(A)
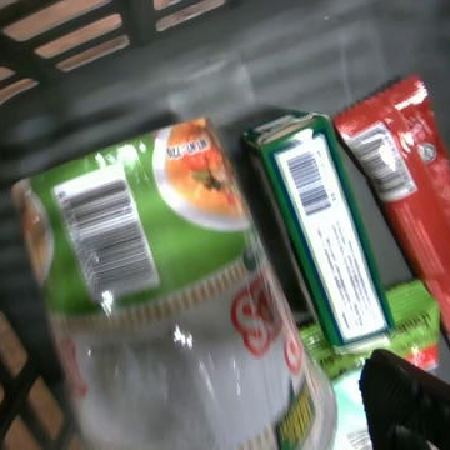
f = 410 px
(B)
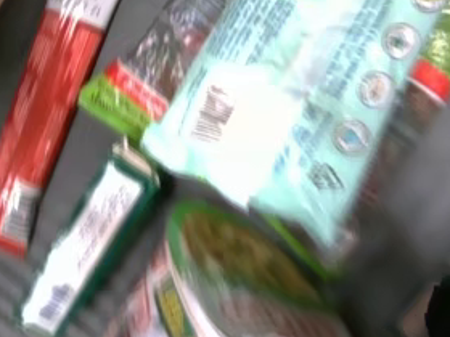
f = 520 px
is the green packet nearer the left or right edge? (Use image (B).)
left
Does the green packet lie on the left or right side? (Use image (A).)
right
